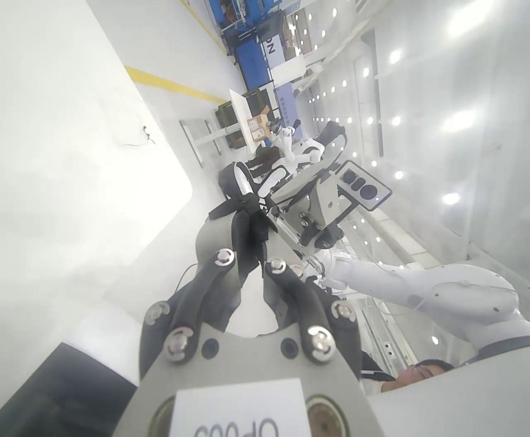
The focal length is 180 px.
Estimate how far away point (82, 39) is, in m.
0.330
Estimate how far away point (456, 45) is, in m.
3.216
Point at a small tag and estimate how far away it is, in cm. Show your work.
Location: (269, 409)
Opposite edges: (174, 407), (305, 407)
Apparent span = 305 - 174 = 131 px
True span ≈ 3.5 cm
Distance = focal length * true span / apparent span = 180 * 3.5 / 131 = 4.8 cm
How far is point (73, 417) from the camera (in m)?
0.389
